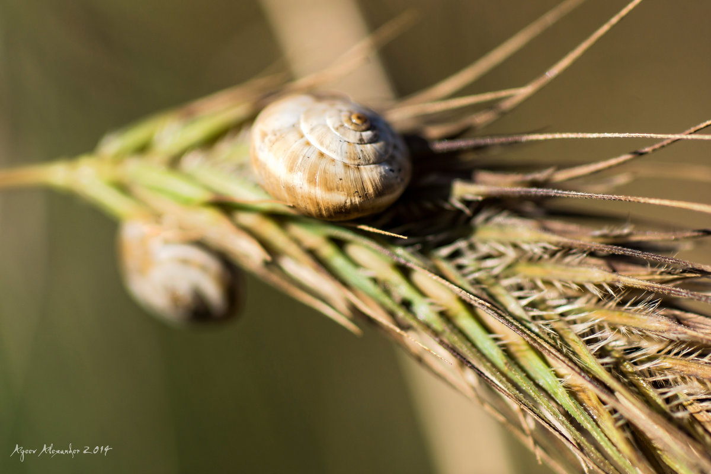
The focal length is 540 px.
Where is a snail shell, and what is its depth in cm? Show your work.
Position in the image: (328, 156)
Edge pixels: (252, 132), (408, 181)
Span in pixels = sqrt((408 - 252)**2 + (181 - 132)**2) = 164 px
Physical span ~ 1.2 cm
Distance from the camera = focal length * physical span / span in pixels = 540 * 1.2 / 164 = 4.0 cm
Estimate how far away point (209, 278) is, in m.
0.059
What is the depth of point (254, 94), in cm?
5.5
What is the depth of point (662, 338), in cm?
4.0
